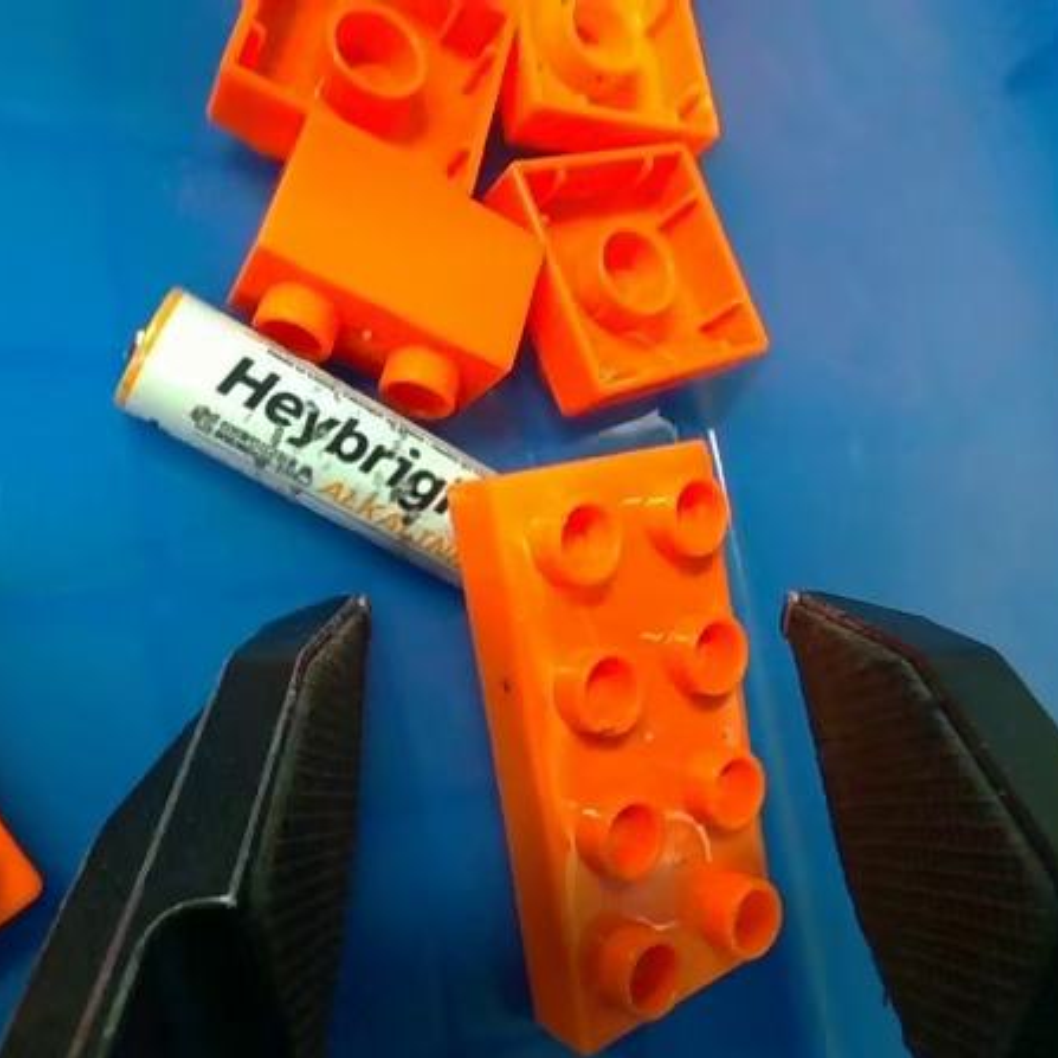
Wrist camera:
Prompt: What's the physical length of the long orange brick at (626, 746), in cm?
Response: Approximately 5.7 centimeters.

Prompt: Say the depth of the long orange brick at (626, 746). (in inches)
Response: Approximately 3.9 inches.

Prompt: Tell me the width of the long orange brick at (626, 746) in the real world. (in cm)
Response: Approximately 2.9 centimeters.

